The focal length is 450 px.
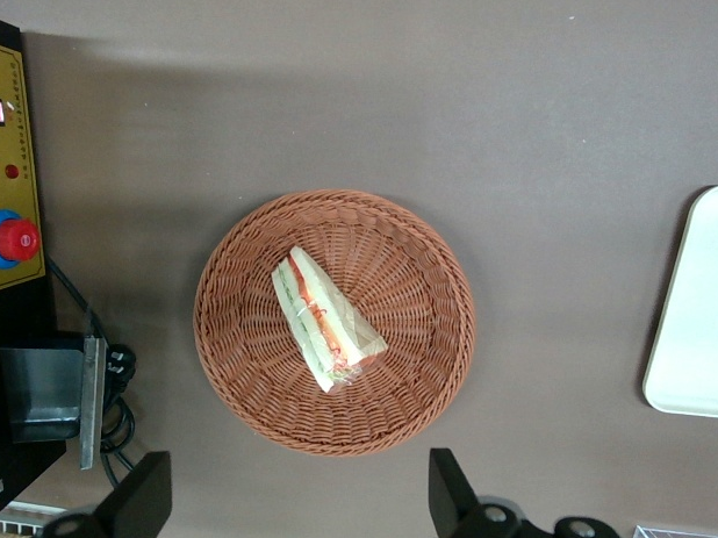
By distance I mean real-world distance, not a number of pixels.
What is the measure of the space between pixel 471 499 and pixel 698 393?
1.836ft

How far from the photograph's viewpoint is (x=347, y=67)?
466 mm

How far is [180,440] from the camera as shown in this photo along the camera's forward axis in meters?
0.562

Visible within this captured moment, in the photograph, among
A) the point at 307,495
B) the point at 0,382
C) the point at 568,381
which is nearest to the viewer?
the point at 0,382

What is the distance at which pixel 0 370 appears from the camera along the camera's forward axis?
0.456 m

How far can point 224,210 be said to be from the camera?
0.500 metres

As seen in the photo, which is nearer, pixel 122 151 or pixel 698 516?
pixel 122 151

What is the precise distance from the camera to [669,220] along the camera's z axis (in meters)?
0.484

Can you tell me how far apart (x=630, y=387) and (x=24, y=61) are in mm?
763

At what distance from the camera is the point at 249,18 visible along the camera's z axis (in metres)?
0.461

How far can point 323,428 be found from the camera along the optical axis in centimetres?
51.4

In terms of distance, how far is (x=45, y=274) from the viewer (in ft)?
1.707

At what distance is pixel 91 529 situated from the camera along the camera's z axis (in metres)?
0.102

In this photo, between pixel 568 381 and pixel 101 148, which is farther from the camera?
pixel 568 381

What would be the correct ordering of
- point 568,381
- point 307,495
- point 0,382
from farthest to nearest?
point 307,495 → point 568,381 → point 0,382

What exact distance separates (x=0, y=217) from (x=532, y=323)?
22.16 inches

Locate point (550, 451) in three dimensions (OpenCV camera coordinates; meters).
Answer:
(0.236, 0.225, 0.546)

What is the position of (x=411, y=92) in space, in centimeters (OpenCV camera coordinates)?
(5.5, -18.3, 46.8)

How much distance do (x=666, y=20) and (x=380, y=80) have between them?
28.8 cm

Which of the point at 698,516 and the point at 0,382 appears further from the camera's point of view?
the point at 698,516

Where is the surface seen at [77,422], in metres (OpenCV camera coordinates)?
(-0.301, 0.164, 0.480)

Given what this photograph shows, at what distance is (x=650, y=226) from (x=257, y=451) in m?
0.529

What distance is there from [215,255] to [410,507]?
0.399 metres
